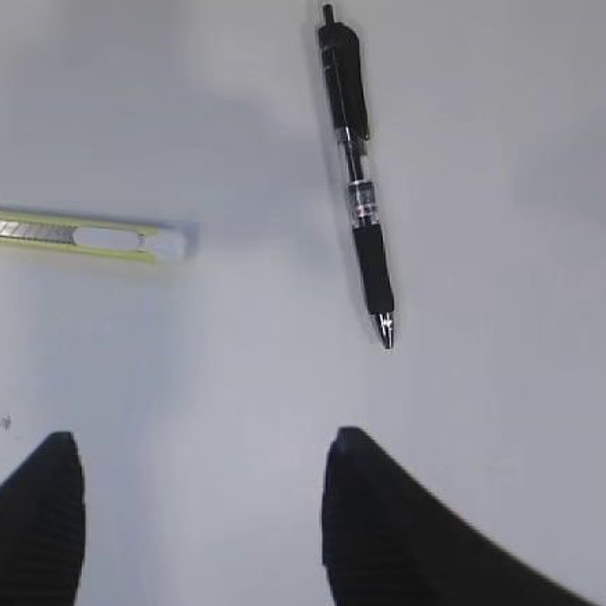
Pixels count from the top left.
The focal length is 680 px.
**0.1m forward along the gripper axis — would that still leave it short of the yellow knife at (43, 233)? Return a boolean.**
true

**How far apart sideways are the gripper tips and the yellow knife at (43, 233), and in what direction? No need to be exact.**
6cm left

